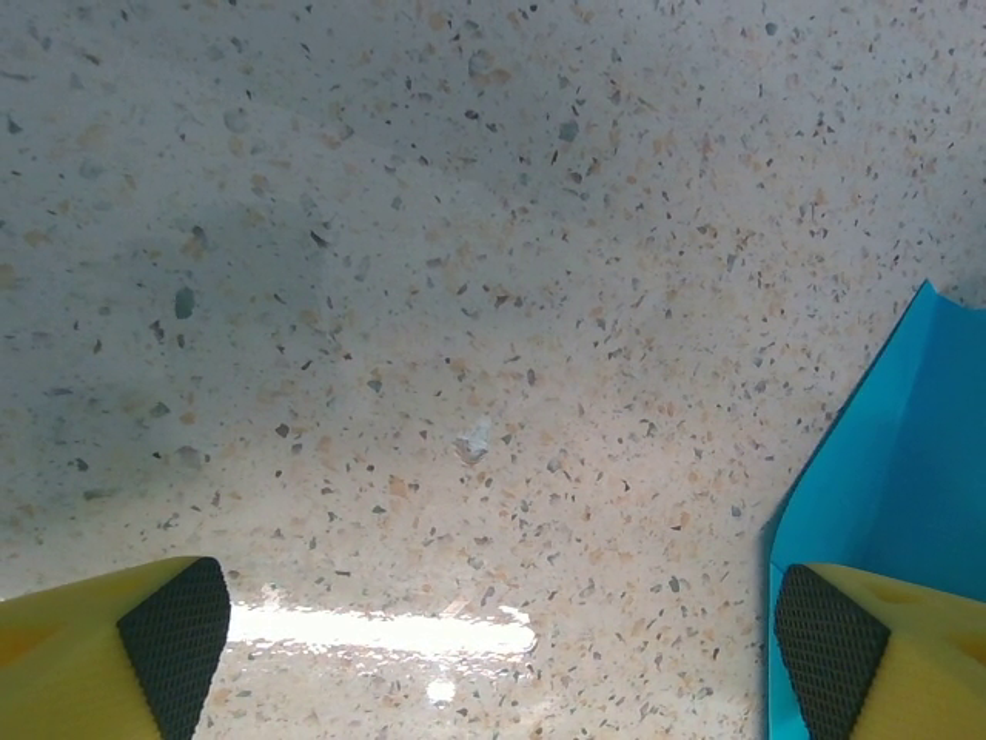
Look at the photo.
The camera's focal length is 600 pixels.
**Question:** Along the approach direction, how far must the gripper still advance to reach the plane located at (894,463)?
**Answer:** 3.5 in forward.

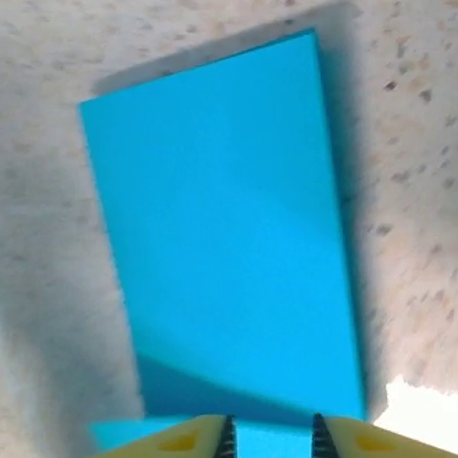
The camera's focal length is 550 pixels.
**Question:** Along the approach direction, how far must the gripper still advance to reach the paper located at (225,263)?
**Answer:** 2.6 in forward.

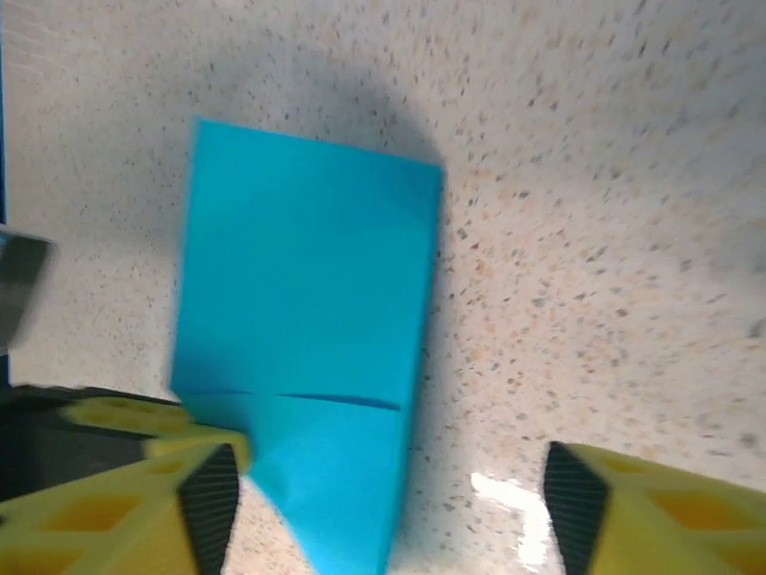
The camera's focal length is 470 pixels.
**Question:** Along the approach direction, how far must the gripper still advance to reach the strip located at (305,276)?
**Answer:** 4.0 in forward.

